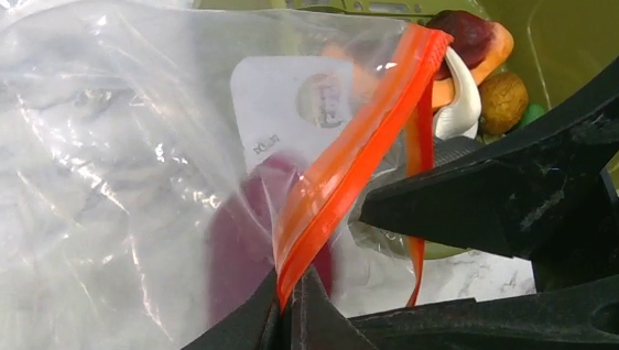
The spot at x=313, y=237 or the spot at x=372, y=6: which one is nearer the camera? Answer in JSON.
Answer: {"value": "spot at x=313, y=237"}
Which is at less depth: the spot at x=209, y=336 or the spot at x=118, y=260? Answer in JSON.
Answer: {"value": "spot at x=209, y=336"}
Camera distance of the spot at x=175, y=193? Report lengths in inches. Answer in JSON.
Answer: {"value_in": 14.1}
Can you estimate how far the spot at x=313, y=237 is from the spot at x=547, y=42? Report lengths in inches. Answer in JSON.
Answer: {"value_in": 19.3}
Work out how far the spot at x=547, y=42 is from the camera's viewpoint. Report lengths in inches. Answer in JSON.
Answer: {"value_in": 19.7}
